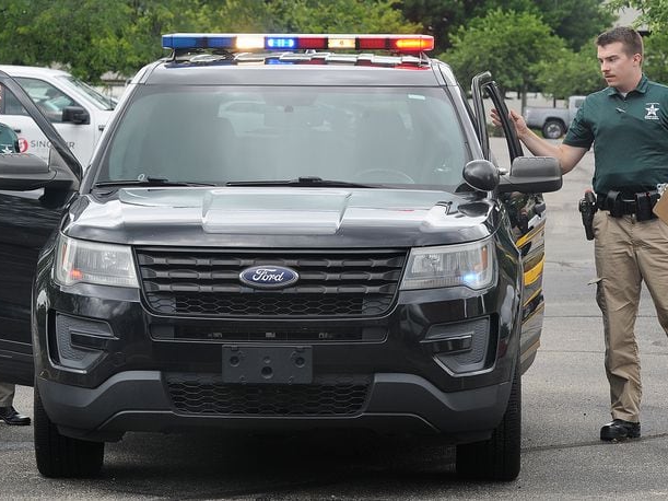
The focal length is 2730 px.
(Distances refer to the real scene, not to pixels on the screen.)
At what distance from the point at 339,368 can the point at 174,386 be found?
61 cm

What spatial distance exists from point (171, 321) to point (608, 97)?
3.69 m

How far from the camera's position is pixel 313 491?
1049 cm

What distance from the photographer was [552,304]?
839 inches

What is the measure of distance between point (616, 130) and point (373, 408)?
3215mm

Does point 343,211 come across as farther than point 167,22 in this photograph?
No

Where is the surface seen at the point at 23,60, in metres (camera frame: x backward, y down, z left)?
(-45.07, -3.13, 5.13)

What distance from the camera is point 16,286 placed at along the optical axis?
39.5 ft

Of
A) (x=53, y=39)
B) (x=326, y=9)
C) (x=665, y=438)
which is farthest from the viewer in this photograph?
(x=326, y=9)

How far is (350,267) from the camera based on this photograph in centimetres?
971

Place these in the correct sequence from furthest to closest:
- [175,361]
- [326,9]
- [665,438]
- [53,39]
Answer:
[326,9], [53,39], [665,438], [175,361]

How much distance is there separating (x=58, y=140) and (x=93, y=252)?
2911 millimetres

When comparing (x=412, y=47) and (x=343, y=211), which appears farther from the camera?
(x=412, y=47)

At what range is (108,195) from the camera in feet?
35.8

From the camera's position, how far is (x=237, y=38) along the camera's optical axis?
12.7 metres

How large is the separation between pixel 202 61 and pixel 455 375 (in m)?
2.95

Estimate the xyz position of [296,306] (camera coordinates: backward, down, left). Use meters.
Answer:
(-9.68, 0.20, 0.13)

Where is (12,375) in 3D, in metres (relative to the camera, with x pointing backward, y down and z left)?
(-12.10, 0.56, 1.43)

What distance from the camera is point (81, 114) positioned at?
30.6 meters

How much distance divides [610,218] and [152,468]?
2.67 metres

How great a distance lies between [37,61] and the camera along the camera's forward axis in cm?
4528

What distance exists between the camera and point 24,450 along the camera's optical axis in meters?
12.0
